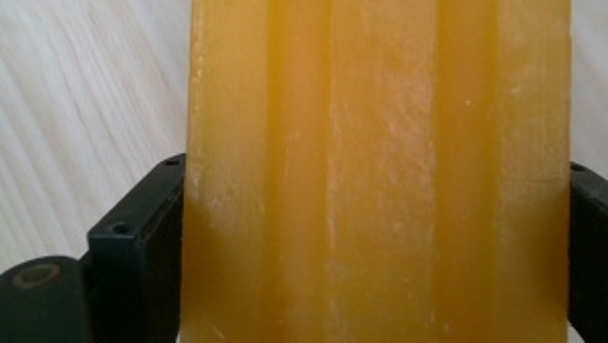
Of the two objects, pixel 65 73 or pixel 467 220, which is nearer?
pixel 467 220

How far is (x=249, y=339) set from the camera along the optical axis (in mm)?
75

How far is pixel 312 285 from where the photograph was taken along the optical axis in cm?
7.5

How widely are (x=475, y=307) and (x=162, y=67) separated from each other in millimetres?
108

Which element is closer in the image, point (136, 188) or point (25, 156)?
point (136, 188)

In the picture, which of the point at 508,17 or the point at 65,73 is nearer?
the point at 508,17

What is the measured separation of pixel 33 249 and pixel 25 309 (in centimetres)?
9.0

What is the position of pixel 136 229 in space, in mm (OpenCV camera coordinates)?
(-25, 8, 67)

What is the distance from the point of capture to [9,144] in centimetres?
13.4

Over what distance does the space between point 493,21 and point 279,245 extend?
2.11 inches

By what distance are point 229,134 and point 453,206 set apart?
4.0 centimetres

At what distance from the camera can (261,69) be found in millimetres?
76

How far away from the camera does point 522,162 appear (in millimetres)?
73

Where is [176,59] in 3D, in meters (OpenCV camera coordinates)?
(-0.039, -0.034, 0.133)

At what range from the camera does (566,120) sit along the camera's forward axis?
0.073m

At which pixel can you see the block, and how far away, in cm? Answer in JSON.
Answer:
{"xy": [380, 166], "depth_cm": 7.4}

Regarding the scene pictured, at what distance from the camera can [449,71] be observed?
0.074 metres

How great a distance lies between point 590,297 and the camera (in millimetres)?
74
